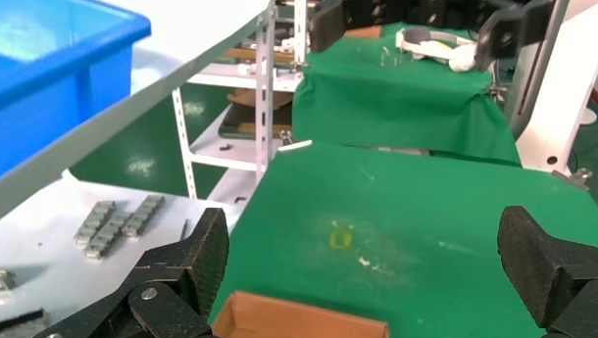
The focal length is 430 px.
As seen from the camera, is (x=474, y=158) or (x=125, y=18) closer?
(x=125, y=18)

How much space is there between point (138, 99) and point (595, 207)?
2.463 feet

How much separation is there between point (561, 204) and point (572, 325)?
750 millimetres

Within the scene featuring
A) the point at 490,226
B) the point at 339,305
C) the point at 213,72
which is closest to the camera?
the point at 339,305

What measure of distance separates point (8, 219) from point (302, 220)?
58.2cm

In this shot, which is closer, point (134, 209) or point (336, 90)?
point (134, 209)

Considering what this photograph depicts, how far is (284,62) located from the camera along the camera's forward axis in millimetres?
1591

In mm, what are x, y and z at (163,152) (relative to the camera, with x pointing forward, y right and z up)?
(2509, -768, 92)

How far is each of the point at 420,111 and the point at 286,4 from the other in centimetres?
132.2

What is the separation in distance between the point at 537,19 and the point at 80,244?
781mm

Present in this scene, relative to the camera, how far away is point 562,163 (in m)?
1.822

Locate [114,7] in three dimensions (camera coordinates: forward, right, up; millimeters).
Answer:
(358, -146, 129)

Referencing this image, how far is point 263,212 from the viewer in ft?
2.243

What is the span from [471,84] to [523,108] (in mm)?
677

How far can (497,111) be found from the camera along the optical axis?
4.157ft

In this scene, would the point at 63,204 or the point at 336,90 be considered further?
the point at 336,90

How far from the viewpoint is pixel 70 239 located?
0.797 metres

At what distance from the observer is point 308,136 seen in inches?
56.05

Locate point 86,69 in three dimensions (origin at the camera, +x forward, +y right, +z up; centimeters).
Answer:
(29.4, -13.8, 6.5)

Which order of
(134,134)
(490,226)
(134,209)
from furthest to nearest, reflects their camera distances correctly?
(134,134)
(134,209)
(490,226)

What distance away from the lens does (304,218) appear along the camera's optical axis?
0.673 meters

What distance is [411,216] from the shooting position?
26.94 inches

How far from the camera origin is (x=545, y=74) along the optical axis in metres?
1.698
